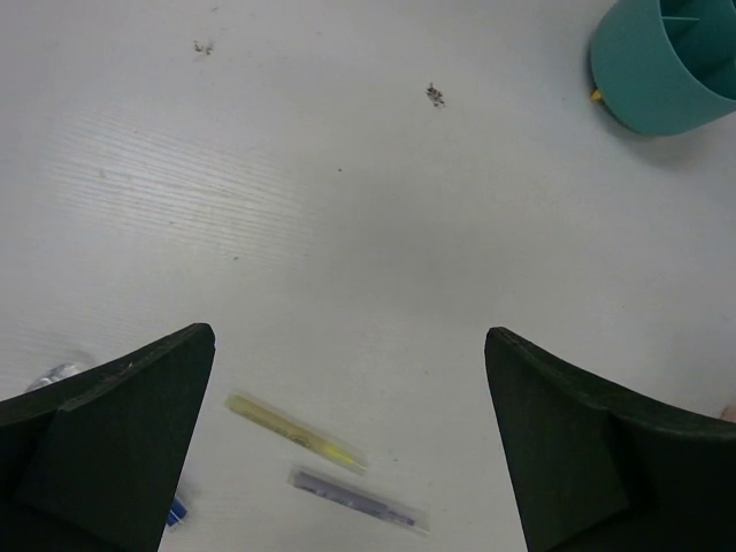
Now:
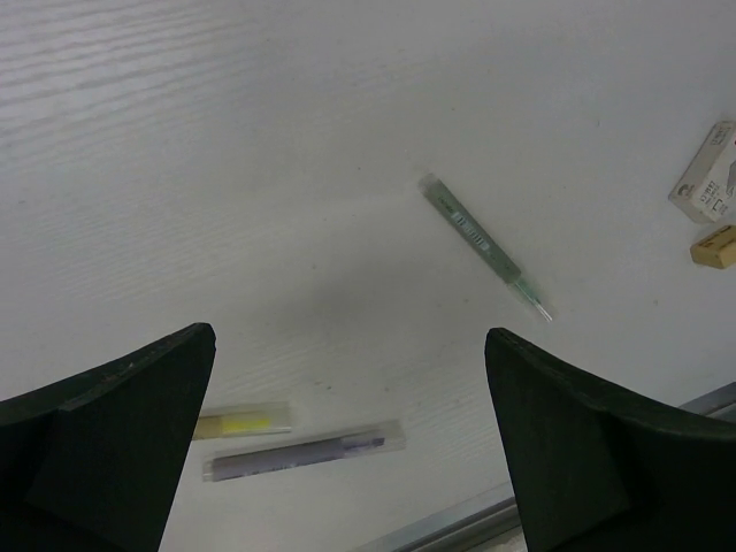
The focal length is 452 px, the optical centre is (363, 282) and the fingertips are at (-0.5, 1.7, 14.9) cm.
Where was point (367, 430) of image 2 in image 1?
[406, 508]
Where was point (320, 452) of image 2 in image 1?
[369, 505]
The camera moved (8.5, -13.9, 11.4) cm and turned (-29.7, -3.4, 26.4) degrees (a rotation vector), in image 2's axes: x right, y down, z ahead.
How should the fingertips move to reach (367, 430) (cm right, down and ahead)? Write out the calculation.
Same point in image 1: (406, 508)
Lens distortion: small
Without the rotation = (406, 508) rotated by (29.7, 3.4, -26.4) degrees = (465, 222)
Shift in y = 222 - 430 = -208 px
Pixels from centre = 222 - 282 = -60 px
Depth = (focal length × move down - pixels from centre × move ahead) / shift = (452 × (-13.9) - (-60) × 11.4) / (-208) = (-6282.8 - (-684)) / (-208) = -5598.8 / (-208) = 26.9 cm
Right of the camera = (x - centre x) × depth / focal length = (367 - 363) × 26.9 / 452 = 0.2 cm
Down from the camera = (y - centre y) × depth / focal length = (430 - 282) × 26.9 / 452 = 8.8 cm
Offset = (right, down, depth) - fingertips = (0.2, 8.8, 26.9) - (-0.5, 1.7, 14.9) = (0.7, 7.1, 12.0) cm
Would closing now pinch that exact spot? no
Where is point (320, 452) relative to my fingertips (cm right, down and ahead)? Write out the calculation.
Same point in image 1: (369, 505)
Lens distortion: small
Without the rotation = (369, 505) rotated by (29.7, 3.4, -26.4) degrees = (433, 234)
Shift in y = 234 - 452 = -218 px
Pixels from centre = 234 - 282 = -48 px
Depth = (focal length × move down - pixels from centre × move ahead) / shift = (452 × (-13.9) - (-48) × 11.4) / (-218) = (-6282.8 - (-547.2)) / (-218) = -5735.6 / (-218) = 26.3 cm
Right of the camera = (x - centre x) × depth / focal length = (320 - 363) × 26.3 / 452 = -2.5 cm
Down from the camera = (y - centre y) × depth / focal length = (452 - 282) × 26.3 / 452 = 9.9 cm
Offset = (right, down, depth) - fingertips = (-2.5, 9.9, 26.3) - (-0.5, 1.7, 14.9) = (-2.0, 8.2, 11.4) cm
Would closing now pinch that exact spot? no
